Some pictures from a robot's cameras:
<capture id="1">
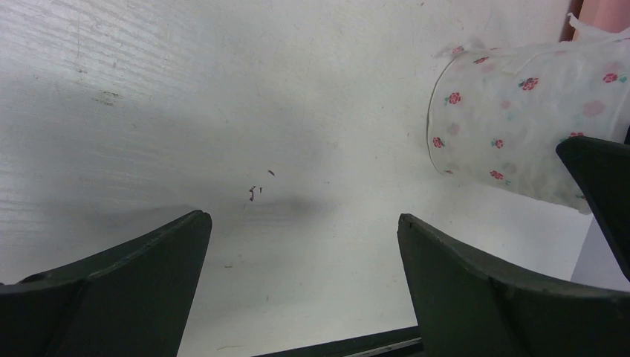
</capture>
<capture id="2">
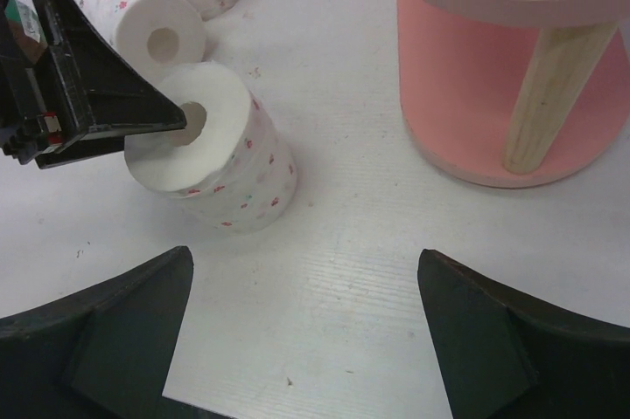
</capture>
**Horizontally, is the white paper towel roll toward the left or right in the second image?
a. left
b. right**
a.

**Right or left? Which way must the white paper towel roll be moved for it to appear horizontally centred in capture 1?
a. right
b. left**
b.

